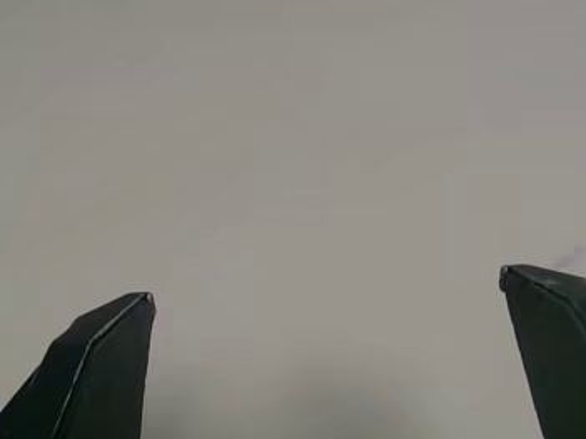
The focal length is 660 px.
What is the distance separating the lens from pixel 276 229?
25.9 cm

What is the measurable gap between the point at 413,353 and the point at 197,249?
0.294ft

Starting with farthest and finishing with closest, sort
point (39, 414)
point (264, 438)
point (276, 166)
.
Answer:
point (276, 166) > point (264, 438) > point (39, 414)

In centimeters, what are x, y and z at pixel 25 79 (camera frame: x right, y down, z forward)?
(-14.3, -7.5, 34.6)

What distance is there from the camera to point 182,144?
11.82 inches

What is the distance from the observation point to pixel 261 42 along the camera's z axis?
36.6cm

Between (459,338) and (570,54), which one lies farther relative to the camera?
(570,54)

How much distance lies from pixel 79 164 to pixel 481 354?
18.7cm

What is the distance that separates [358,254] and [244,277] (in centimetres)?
4.4

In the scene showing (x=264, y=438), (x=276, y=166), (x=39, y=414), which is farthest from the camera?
(x=276, y=166)

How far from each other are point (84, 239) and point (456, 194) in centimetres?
15.1

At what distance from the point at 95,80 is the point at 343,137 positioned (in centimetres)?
13.7

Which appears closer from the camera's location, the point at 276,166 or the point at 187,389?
the point at 187,389

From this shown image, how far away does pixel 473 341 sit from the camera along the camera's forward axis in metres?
0.220

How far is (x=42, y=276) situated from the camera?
0.793ft

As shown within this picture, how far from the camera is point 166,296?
235 millimetres

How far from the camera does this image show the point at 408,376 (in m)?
0.210

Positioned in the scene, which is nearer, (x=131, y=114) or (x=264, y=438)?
(x=264, y=438)

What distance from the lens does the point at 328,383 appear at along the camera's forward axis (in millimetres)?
208

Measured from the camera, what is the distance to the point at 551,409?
104 mm

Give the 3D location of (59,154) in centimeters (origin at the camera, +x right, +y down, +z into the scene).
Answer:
(-10.7, -3.0, 29.6)

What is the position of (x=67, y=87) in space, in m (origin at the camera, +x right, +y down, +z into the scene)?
(-0.117, -0.069, 0.337)
